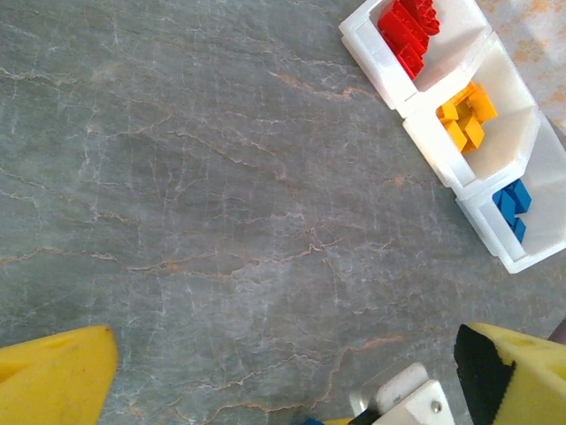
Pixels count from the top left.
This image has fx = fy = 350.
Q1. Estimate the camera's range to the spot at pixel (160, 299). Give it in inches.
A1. About 9.1 in

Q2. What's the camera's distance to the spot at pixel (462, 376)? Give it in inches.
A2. About 3.6 in

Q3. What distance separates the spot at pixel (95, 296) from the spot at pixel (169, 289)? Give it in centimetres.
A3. About 4.5 cm

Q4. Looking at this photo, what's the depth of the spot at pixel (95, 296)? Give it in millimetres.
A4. About 212 mm

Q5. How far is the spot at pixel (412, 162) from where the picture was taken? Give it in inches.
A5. About 16.3 in

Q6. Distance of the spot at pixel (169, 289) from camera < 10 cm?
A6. No

